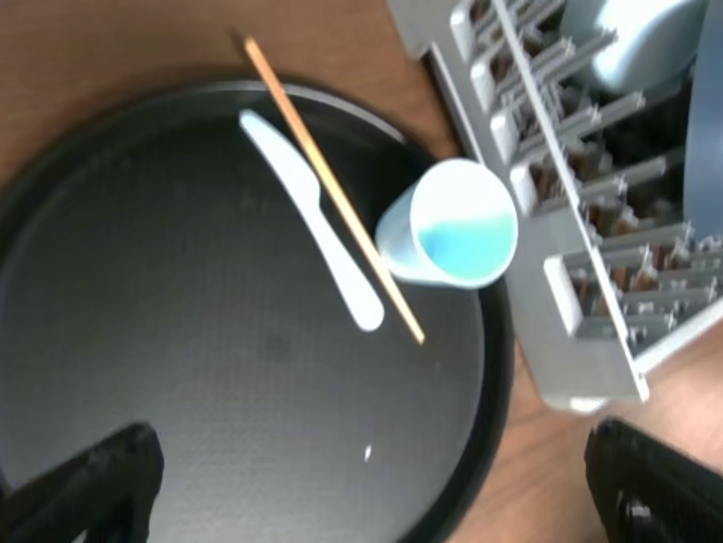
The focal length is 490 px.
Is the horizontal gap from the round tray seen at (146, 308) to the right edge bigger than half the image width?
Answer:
yes
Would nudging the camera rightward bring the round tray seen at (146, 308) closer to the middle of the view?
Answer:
no
